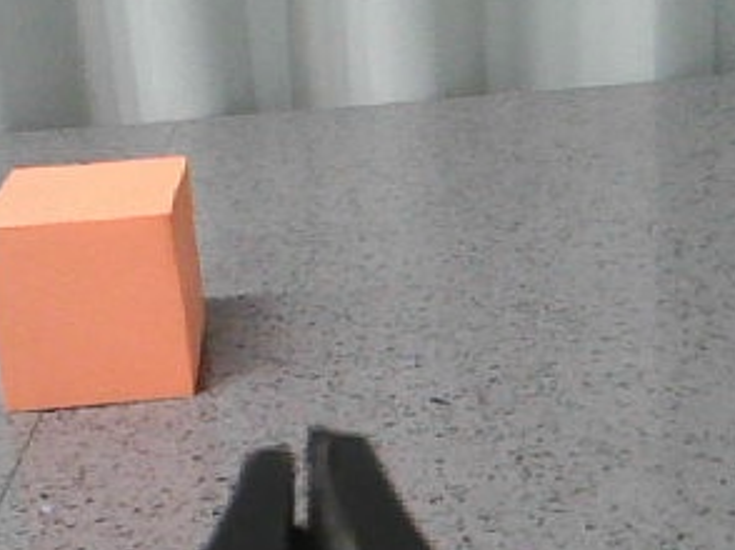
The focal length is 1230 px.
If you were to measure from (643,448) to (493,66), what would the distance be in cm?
42.7

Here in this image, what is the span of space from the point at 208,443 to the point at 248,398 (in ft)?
0.088

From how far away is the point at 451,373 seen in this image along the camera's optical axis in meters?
0.388

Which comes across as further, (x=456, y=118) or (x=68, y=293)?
(x=456, y=118)

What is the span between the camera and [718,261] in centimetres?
45.7

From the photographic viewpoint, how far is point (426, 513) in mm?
318

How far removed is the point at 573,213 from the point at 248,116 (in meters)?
0.259

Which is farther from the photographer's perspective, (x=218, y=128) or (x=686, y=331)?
(x=218, y=128)

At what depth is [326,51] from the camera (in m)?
0.717

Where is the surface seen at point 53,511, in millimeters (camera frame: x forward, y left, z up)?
(330, 84, -63)

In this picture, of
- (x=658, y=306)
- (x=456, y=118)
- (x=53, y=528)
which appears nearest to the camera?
(x=53, y=528)

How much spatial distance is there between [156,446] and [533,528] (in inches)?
4.50

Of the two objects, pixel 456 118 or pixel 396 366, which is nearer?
pixel 396 366

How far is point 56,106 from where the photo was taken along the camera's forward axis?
72.6 centimetres

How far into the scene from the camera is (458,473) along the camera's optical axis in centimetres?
33.4

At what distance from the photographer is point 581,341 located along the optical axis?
0.404m

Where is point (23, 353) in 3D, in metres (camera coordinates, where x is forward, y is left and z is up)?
(0.377, 0.106, -0.024)

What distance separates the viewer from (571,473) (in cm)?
33.2

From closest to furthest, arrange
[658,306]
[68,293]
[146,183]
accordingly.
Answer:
[68,293]
[146,183]
[658,306]

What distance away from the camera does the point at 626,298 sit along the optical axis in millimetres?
432

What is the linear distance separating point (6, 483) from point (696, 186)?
32.1 centimetres

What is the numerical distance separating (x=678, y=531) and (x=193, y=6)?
0.473 meters

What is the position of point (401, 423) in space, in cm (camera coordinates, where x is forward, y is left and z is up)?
(36.2, -1.0, -4.3)
